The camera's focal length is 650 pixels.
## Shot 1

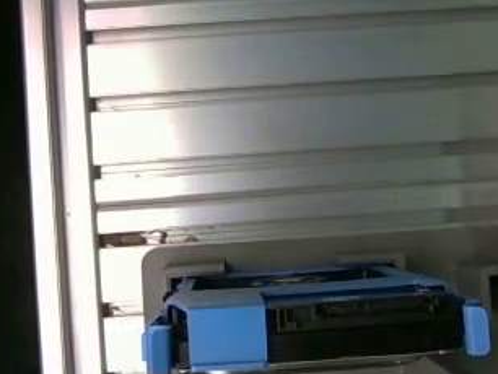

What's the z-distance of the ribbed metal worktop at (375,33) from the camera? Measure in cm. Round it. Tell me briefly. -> About 38 centimetres from the camera.
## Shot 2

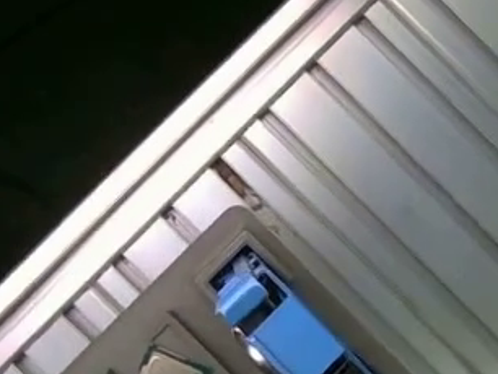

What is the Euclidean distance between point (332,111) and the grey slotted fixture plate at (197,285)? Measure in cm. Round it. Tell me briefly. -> Straight line: 13 centimetres.
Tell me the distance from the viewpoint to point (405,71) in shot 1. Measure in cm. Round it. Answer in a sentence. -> That's 38 centimetres.
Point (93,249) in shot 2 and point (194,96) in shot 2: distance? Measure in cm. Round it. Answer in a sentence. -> The distance is about 11 centimetres.
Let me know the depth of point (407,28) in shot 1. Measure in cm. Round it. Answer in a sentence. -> I'd estimate 38 centimetres.
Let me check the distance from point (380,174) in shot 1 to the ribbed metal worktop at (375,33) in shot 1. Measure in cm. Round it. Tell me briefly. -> Somewhere around 8 centimetres.
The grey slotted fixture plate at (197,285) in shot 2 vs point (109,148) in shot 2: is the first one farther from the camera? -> nope
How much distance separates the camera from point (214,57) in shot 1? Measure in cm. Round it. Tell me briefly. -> Roughly 38 centimetres.
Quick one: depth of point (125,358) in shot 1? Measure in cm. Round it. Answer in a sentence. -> It's roughly 37 centimetres from the lens.
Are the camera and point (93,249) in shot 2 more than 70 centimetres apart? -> nope
